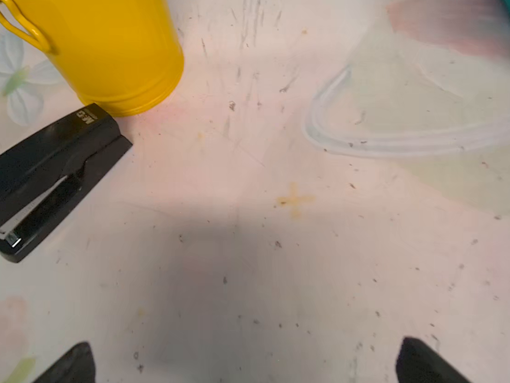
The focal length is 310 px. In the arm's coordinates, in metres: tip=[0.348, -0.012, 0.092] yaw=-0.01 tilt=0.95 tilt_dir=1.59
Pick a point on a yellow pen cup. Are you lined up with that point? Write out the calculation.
Yellow pen cup: at (82, 10)
Going straight down, the gripper lands at: (247, 351)
Gap right in the image ≈ -0.089 m
Gap up in the image ≈ 0.159 m
Image right, in the arm's axes = (cos(yaw), sin(yaw)) = (cos(-0.01), sin(-0.01)) = (1.000, -0.010)
Image up, in the arm's axes = (-sin(yaw), cos(yaw)) = (0.010, 1.000)
Move = gap right × image right + gap up × image up = -0.089 × (1.000, -0.010) + 0.159 × (0.010, 1.000) = (-0.087, 0.160) m
Goal = tip + move = (0.348, -0.012) + (-0.087, 0.160) = (0.261, 0.148) m
Distance to move = √((-0.087)² + 0.160²) = 0.182 m
Lined up (within 0.02 m)? 0.182 ≥ 0.02, so no
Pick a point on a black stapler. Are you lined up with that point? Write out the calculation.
Black stapler: at (35, 179)
Going straight down, the gripper lands at: (247, 351)
Gap right in the image ≈ -0.123 m
Gap up in the image ≈ 0.085 m
Image right, in the arm's axes = (cos(yaw), sin(yaw)) = (cos(-0.01), sin(-0.01)) = (1.000, -0.010)
Image up, in the arm's axes = (-sin(yaw), cos(yaw)) = (0.010, 1.000)
Move = gap right × image right + gap up × image up = -0.123 × (1.000, -0.010) + 0.085 × (0.010, 1.000) = (-0.122, 0.086) m
Goal = tip + move = (0.348, -0.012) + (-0.122, 0.086) = (0.226, 0.074) m
Distance to move = √((-0.122)² + 0.086²) = 0.149 m
Lined up (within 0.02 m)? 0.149 ≥ 0.02, so no
